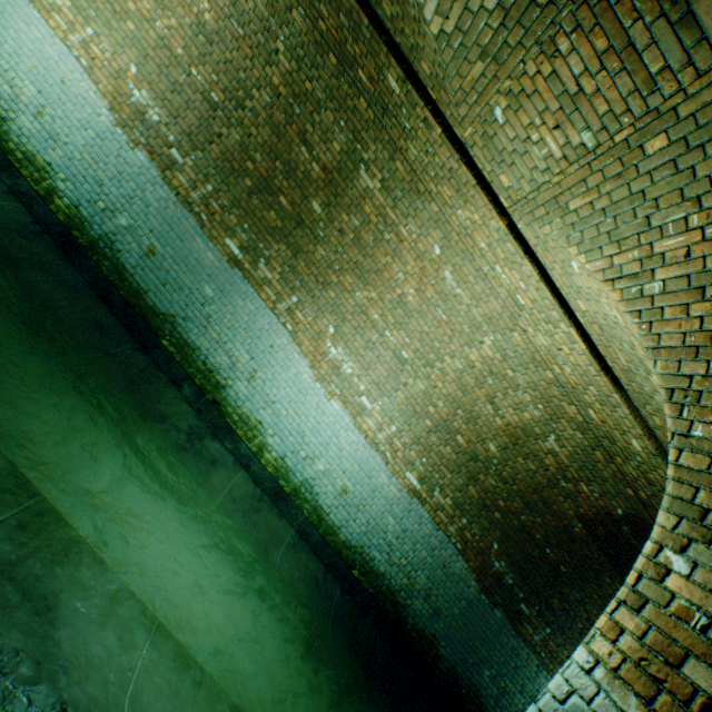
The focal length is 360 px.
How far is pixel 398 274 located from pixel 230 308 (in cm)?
277

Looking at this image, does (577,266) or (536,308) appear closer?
(577,266)

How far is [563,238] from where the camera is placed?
3.23 metres

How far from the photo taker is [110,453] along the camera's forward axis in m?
3.82

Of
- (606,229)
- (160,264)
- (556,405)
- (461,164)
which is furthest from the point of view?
(160,264)

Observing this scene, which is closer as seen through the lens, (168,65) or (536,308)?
(536,308)

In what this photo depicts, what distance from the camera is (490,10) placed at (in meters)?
2.54

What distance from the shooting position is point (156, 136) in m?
5.58

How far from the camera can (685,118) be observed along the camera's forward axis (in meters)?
2.13

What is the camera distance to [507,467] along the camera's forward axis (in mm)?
6250

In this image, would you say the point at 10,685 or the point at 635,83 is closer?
the point at 10,685

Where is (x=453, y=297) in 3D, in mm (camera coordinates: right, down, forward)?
(1456, -874, 5324)

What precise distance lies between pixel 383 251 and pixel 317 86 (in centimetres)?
235

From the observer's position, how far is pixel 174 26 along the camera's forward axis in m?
5.33

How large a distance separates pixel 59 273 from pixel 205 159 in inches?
107

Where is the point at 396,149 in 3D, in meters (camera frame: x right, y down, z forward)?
(0.52, -2.65, 4.57)

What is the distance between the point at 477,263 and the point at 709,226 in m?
2.51

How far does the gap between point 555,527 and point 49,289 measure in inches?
344

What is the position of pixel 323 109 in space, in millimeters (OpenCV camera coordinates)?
(-456, -3426, 4949)

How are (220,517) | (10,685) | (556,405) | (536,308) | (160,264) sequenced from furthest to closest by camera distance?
(160,264)
(556,405)
(220,517)
(536,308)
(10,685)

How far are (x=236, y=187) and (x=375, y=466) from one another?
520 cm

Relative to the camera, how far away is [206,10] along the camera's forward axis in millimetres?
5105

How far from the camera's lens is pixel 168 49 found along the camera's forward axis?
5434 mm
